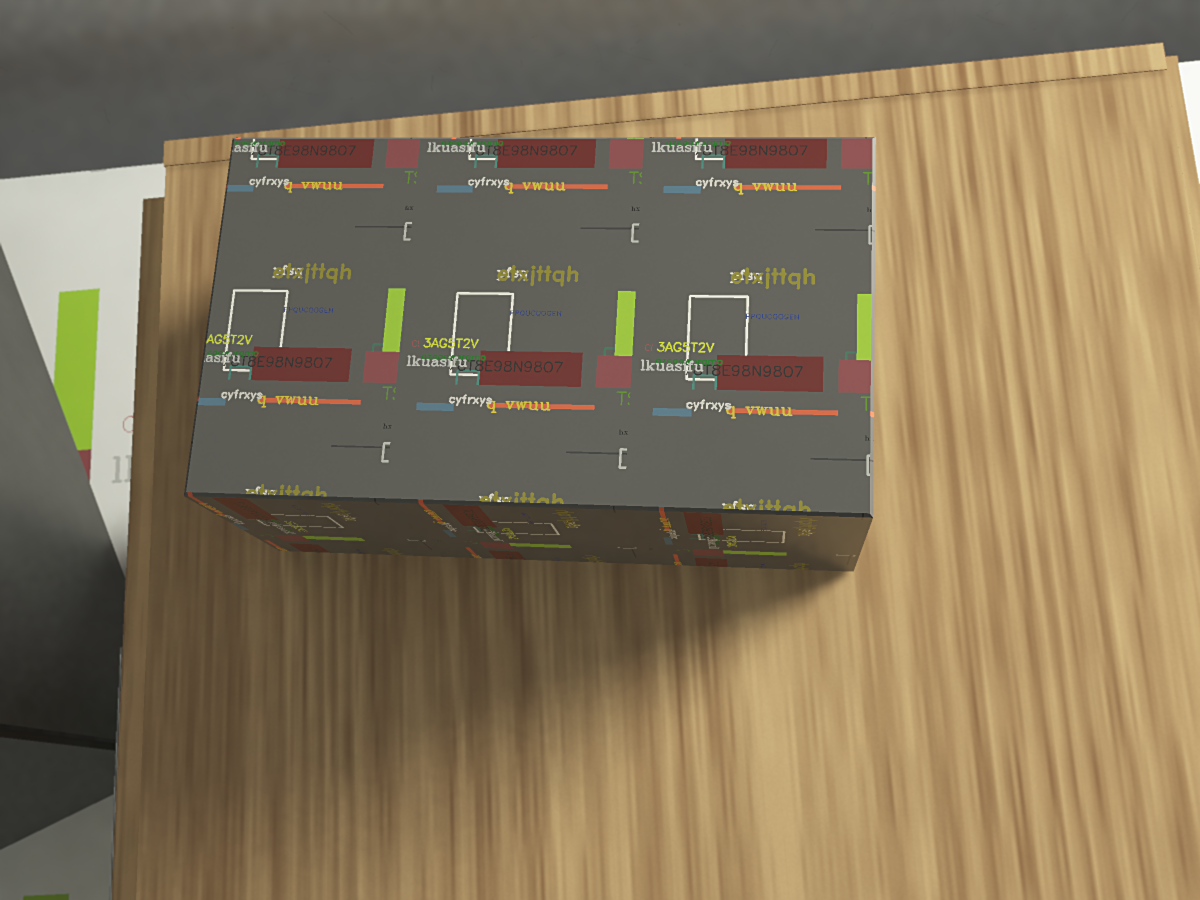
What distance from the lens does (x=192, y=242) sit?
0.414m

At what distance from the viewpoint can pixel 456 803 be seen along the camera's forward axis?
363 mm

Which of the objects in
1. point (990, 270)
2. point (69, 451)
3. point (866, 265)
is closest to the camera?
point (866, 265)

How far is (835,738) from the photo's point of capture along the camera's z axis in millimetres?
357

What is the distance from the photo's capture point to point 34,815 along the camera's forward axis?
0.686 metres

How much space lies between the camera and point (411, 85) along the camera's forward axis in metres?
0.902

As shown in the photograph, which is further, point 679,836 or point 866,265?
point 679,836

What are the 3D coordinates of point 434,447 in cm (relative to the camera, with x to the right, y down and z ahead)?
(-3.8, -0.1, 31.7)

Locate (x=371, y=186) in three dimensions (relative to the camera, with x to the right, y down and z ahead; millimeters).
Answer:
(-55, -64, 336)

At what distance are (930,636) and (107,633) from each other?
1.537 feet

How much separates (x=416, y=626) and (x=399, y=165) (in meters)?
0.123

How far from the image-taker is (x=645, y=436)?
312mm

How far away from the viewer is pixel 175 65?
86.6 centimetres

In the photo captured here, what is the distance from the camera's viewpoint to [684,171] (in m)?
0.328

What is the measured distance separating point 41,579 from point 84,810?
0.148 meters

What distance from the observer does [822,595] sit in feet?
1.202

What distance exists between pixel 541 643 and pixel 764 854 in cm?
7.9

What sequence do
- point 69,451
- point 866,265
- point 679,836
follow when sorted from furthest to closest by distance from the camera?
point 69,451
point 679,836
point 866,265

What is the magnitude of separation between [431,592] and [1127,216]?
0.217m

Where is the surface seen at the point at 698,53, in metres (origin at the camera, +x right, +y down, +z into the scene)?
(0.062, -0.251, 0.882)

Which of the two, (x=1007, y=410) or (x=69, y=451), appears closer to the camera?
(x=1007, y=410)

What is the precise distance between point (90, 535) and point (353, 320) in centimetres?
46.1
